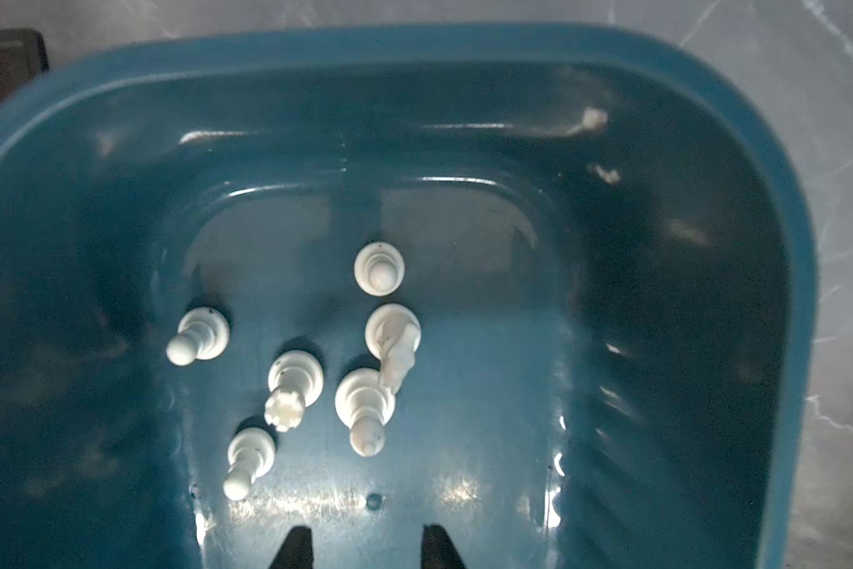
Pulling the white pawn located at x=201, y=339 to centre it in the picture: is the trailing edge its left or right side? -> left
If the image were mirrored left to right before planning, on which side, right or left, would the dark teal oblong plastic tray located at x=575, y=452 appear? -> left
